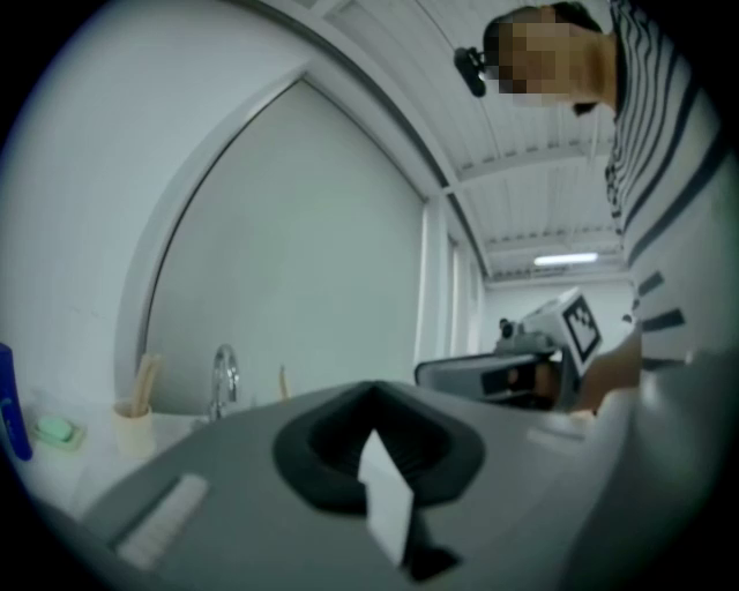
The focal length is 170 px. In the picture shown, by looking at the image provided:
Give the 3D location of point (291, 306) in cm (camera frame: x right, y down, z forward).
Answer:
(-30.3, 4.1, 63.1)

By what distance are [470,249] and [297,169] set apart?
2733mm

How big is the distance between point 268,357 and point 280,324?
0.405 ft

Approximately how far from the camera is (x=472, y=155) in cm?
135.1

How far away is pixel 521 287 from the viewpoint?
3.412 m

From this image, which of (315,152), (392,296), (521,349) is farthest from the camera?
(392,296)

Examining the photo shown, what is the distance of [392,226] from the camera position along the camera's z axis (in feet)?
3.930

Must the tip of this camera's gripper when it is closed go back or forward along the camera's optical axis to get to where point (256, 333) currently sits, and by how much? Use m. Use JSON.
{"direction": "forward", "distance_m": 0.415}

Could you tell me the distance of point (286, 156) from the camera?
618mm

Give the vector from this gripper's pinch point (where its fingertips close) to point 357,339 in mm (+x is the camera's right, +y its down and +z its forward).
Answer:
(-77, 175, 767)

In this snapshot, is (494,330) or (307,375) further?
(494,330)

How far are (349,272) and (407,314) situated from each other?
0.603m

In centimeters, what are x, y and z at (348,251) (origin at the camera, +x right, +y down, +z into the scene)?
(-11.6, -23.0, 87.1)

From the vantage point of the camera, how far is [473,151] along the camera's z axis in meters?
1.309

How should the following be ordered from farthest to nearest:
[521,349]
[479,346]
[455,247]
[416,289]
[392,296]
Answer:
1. [479,346]
2. [455,247]
3. [416,289]
4. [392,296]
5. [521,349]

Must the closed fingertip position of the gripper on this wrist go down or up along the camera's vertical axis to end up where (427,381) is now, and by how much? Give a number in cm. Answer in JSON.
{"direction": "down", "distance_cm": 2.2}

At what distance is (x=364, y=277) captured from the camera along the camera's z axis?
3.116ft

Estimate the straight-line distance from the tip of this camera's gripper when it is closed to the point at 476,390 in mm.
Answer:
80

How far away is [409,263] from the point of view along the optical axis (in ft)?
4.428

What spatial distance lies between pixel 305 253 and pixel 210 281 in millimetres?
370

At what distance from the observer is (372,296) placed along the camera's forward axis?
99.0 centimetres

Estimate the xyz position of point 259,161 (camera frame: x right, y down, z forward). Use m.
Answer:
(-0.452, -0.548, 0.528)

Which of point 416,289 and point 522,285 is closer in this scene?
point 416,289

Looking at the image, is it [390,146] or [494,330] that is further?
[494,330]

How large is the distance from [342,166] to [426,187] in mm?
1099

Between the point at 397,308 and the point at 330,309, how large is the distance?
1.788 feet

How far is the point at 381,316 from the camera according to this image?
1.037 m
